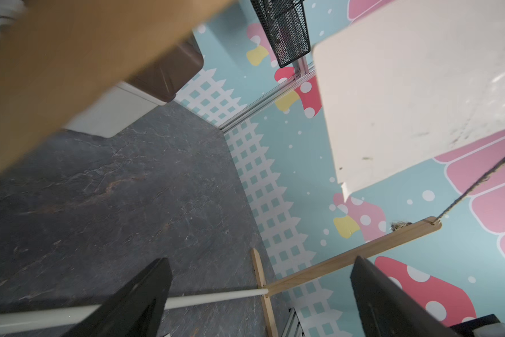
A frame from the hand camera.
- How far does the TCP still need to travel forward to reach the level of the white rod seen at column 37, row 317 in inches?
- Approx. 1.2 in.
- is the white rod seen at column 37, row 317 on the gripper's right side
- No.
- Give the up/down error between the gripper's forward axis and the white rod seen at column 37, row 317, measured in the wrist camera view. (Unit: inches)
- 4.2 in down.
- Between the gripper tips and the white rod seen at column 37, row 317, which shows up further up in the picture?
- The gripper tips.
